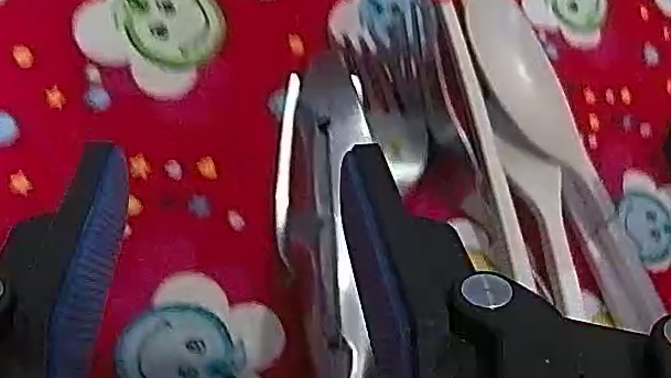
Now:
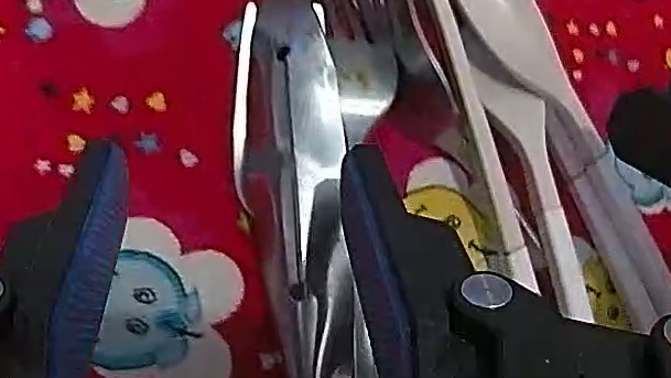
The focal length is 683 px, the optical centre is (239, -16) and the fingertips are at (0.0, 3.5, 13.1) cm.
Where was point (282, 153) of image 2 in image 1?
[322, 218]
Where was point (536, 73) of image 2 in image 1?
[554, 142]
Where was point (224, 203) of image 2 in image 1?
[268, 262]
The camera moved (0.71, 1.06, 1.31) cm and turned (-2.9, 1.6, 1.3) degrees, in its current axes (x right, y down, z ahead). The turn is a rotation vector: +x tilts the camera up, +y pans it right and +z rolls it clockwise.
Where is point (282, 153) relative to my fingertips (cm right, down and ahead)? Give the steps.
Match in image 1: (322, 218)
Lens distortion: too large to triangulate
Depth ≈ 14.2 cm
Right of the camera = (x - centre x) × depth / focal length = (282 - 239) × 14.2 / 683 = 0.9 cm
Down from the camera = (y - centre y) × depth / focal length = (153 - (-16)) × 14.2 / 683 = 3.5 cm
From the fingertips = (right, down, depth) - fingertips = (0.9, 3.5, 14.2) - (0.0, 3.5, 13.1) = (0.9, 0.0, 1.1) cm
If I closed now, would that point be between the fingertips? maybe
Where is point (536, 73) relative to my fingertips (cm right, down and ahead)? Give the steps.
Match in image 1: (554, 142)
Lens distortion: too large to triangulate
Depth ≈ 16.5 cm
Right of the camera ≈ 7.7 cm
Down from the camera ≈ 2.3 cm
From the fingertips = (right, down, depth) - fingertips = (7.7, 2.3, 16.5) - (0.0, 3.5, 13.1) = (7.7, -1.2, 3.4) cm
If I closed now, would that point be between the fingertips? no
